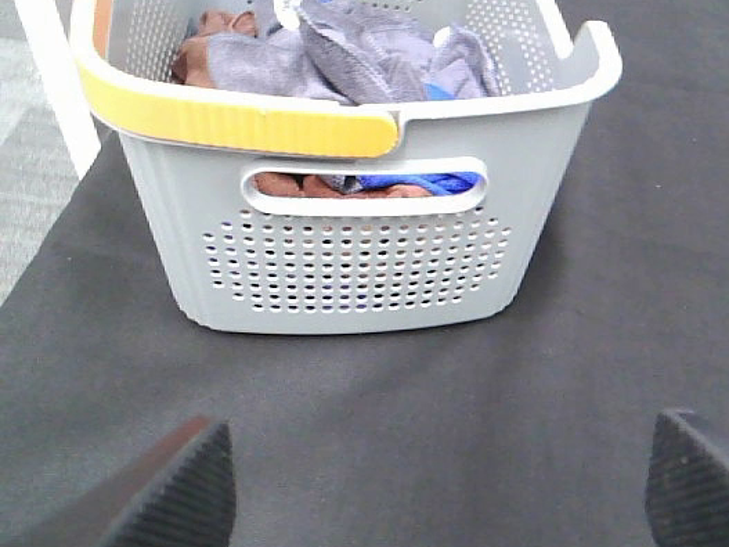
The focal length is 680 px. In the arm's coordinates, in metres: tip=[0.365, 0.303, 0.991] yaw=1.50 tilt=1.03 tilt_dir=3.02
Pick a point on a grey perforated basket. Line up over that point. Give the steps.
Grey perforated basket: pixel (375, 258)
Where the gripper would land: below the image
Gap right in the image ≈ -0.016 m
Gap up in the image ≈ 0.198 m
Image right, in the arm's axes = (cos(yaw), sin(yaw)) = (cos(1.50), sin(1.50)) = (0.071, 0.997)
Image up, in the arm's axes = (-sin(yaw), cos(yaw)) = (-0.997, 0.071)
Move = gap right × image right + gap up × image up = -0.016 × (0.071, 0.997) + 0.198 × (-0.997, 0.071) = (-0.199, -0.002) m
New position = tip + move = (0.365, 0.303) + (-0.199, -0.002) = (0.166, 0.301) m
Distance to move = √((-0.199)² + (-0.002)²) = 0.199 m
Already lined up (within 0.02 m)? 0.199 ≥ 0.02, so no
